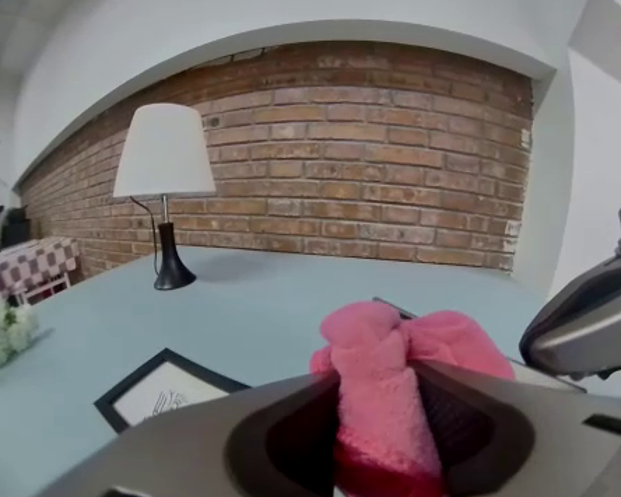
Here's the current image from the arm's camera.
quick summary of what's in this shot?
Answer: A gripper holds a fuzzy pink cloth over a pale blue-grey table with a white-shaded lamp and a black-framed picture, in front of a brick wall.
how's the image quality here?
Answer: Evenly lit but a bit soft, with wide-angle distortion.
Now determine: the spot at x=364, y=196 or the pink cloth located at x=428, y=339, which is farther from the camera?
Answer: The spot at x=364, y=196.
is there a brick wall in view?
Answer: Yes, behind the table.
